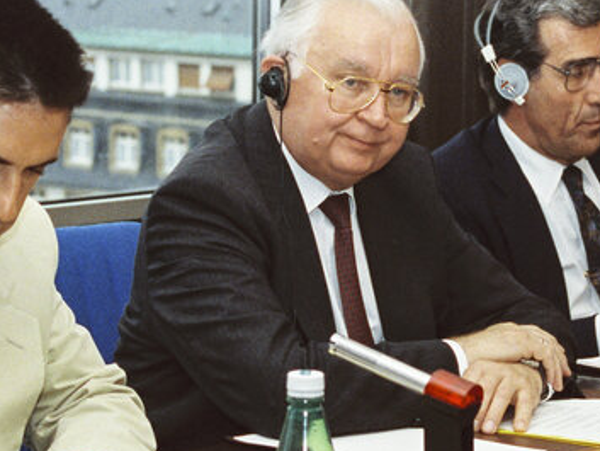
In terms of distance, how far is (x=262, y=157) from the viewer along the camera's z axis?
2529 millimetres

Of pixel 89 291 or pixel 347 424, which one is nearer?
pixel 347 424

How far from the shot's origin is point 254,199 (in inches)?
96.2

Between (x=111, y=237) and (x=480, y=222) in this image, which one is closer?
(x=111, y=237)

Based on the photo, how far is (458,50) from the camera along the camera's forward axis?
417 centimetres

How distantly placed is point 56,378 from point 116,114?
174cm

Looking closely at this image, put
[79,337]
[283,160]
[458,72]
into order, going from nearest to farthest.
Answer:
[79,337], [283,160], [458,72]

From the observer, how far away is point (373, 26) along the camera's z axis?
253 cm

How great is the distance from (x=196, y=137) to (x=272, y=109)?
1399 millimetres

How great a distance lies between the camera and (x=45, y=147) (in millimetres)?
1812

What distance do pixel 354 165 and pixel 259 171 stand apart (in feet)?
0.51

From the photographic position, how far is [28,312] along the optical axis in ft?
6.65

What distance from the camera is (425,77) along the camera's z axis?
4.11 meters

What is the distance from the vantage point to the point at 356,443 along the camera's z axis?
2110mm

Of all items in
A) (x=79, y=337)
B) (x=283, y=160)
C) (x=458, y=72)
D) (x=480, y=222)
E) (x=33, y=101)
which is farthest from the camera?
(x=458, y=72)

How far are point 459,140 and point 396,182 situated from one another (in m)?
0.65

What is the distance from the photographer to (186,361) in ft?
7.72

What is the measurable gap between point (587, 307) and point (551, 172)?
11.8 inches

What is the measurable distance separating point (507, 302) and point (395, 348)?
513mm

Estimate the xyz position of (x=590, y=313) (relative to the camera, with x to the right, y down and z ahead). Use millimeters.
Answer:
(614, 186, 3313)

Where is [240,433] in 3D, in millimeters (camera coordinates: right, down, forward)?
(-87, 302, 2264)

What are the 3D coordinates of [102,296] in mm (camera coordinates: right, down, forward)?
(-348, 126, 2731)
